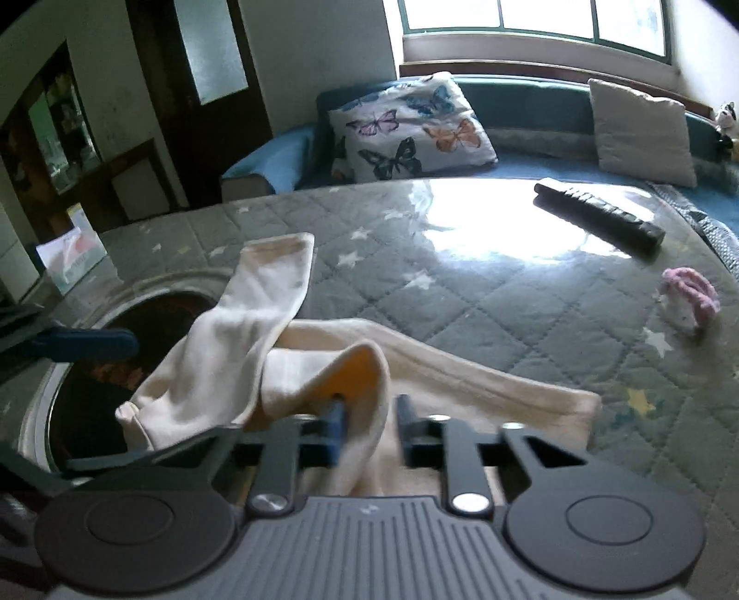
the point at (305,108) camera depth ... 164.9cm
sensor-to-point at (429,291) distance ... 26.4cm
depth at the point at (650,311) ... 20.4cm
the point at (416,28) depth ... 169.3cm
